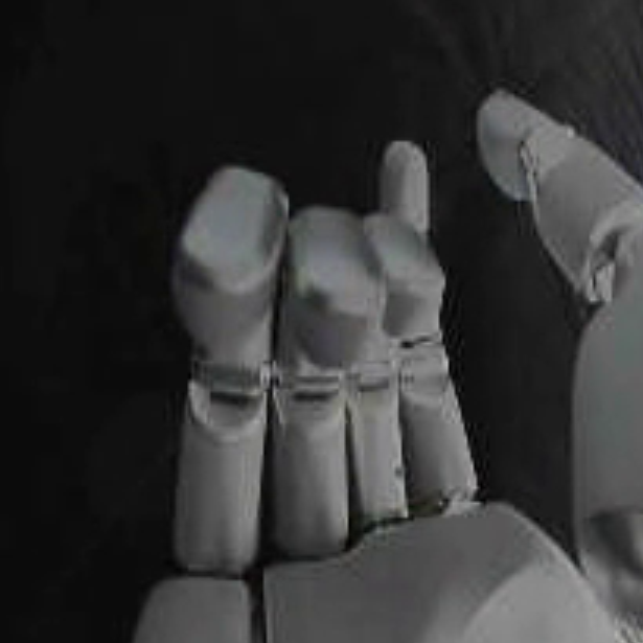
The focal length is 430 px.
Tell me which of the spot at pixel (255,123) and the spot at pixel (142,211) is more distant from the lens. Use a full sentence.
Of the spot at pixel (255,123) and the spot at pixel (142,211), the camera is farther from the spot at pixel (255,123).
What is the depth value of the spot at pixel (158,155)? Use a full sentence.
The photo places the spot at pixel (158,155) at a depth of 277 millimetres.
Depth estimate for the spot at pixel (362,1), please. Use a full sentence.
In this image, the depth of the spot at pixel (362,1) is roughly 368 millimetres.
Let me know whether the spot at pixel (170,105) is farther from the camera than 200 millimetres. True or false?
True
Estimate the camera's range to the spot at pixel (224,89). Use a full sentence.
Along the camera's viewing axis, the spot at pixel (224,89) is 300 millimetres out.
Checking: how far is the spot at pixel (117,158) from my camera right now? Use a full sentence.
From the viewpoint of this photo, the spot at pixel (117,158) is 261 millimetres away.
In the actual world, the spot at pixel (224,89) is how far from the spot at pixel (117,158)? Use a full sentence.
Measured in 3D, the distance from the spot at pixel (224,89) to the spot at pixel (117,158) is 88 millimetres.
